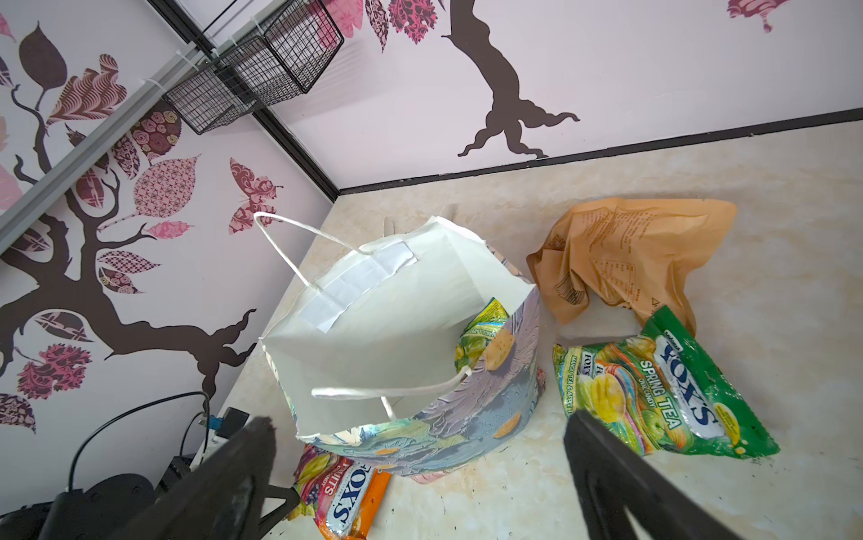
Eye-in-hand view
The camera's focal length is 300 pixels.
From the tan pouch seen at (627,248), is the gripper toward the right or left edge of the image?
Answer:
left
In the image, should the tan pouch seen at (627,248) move up or down to reach the green-yellow snack pouch seen at (648,383)?
Answer:
down
To withdraw sideways from the green-yellow snack pouch seen at (648,383), should the gripper move to the left or to the right?
Answer:
left
Is the gripper's fingertip position past the tan pouch seen at (627,248) after moving 40 cm forward? Yes or no?
Answer:
yes
Moving 8.4 cm along the pointing direction, do the gripper's fingertips overshoot the green-yellow snack pouch seen at (648,383)? Yes or no?
Answer:
no
